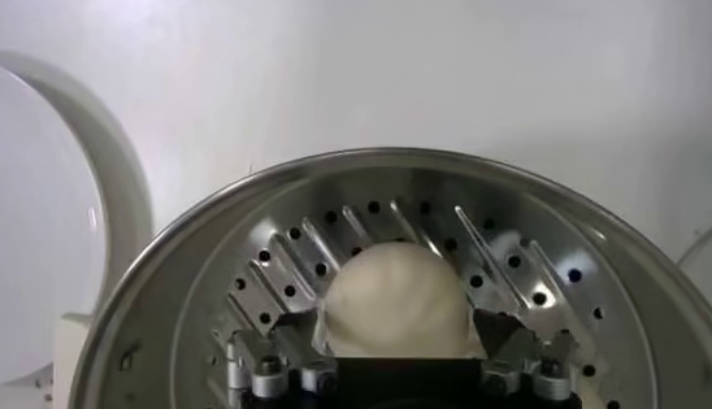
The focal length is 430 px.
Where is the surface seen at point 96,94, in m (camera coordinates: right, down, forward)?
(-0.243, -0.103, 0.412)

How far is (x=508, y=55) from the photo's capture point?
0.35 meters

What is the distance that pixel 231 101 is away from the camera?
39.3cm

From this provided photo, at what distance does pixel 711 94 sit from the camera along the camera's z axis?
33.4cm

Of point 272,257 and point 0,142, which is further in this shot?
point 0,142

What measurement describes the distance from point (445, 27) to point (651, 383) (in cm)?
29.7

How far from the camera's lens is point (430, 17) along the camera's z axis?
0.36 metres

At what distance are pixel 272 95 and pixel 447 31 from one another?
0.532 ft

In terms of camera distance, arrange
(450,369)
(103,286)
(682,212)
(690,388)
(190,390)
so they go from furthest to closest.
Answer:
(103,286) → (682,212) → (190,390) → (690,388) → (450,369)

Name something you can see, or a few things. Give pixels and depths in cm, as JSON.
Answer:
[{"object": "steamer", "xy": [152, 318], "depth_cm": 22.6}]

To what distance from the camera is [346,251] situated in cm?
24.0

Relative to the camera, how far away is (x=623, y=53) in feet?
1.12

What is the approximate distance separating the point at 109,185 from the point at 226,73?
0.521 ft

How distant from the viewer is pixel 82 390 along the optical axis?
187 millimetres

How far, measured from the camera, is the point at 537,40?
35.1cm

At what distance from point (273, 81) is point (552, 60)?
0.790 ft

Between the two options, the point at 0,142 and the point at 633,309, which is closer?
the point at 633,309

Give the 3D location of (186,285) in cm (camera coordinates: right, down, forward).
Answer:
(-9.5, 4.6, 24.3)
